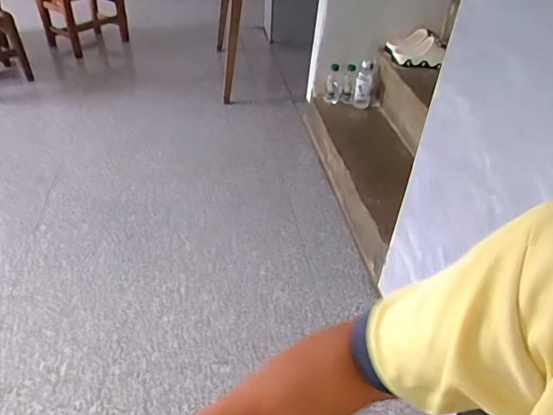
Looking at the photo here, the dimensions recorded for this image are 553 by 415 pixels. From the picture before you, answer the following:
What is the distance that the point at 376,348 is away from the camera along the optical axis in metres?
0.369

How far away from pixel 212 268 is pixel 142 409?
432 mm

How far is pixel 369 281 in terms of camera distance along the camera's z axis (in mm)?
1276

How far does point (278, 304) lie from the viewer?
1196 millimetres

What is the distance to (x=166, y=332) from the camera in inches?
43.66

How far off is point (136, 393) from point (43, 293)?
417mm

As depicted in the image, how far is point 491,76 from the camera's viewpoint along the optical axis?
658 millimetres

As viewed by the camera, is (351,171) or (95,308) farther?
(351,171)

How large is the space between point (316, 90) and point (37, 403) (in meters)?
1.447

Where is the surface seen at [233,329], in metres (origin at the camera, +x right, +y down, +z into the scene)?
(-0.109, 0.310, 1.137)

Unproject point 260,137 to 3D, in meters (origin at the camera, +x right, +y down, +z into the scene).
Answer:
(-0.064, -0.282, 1.804)

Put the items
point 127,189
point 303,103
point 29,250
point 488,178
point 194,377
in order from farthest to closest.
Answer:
point 303,103
point 127,189
point 29,250
point 194,377
point 488,178

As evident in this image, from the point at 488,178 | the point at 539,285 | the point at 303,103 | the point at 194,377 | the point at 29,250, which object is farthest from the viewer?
the point at 303,103

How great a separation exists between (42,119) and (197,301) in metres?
1.302

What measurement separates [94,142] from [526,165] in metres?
1.635

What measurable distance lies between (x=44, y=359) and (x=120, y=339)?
0.173m

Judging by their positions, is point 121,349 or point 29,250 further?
point 29,250

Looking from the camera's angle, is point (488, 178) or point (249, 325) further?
point (249, 325)

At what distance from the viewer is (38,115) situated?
200.9cm

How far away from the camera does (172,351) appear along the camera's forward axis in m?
1.070

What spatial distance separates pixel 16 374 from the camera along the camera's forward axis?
1011mm

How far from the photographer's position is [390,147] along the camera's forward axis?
5.468 feet

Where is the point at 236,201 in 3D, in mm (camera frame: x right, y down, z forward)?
(-133, -19, 1510)
